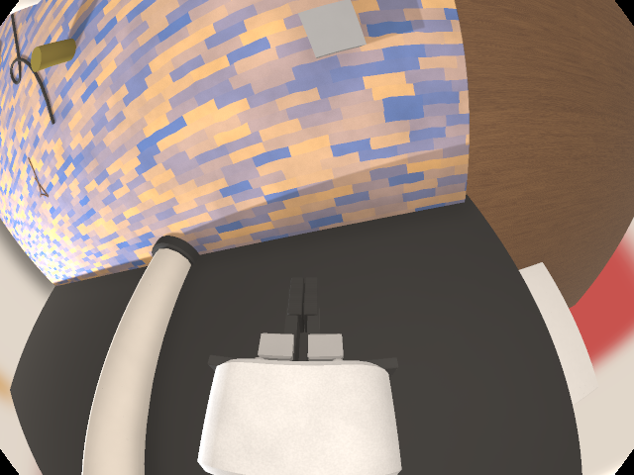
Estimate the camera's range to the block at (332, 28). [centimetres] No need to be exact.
12
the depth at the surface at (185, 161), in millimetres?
240
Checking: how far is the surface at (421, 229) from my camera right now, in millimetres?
258
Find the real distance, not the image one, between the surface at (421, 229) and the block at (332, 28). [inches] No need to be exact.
9
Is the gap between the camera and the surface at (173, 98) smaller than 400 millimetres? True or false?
true
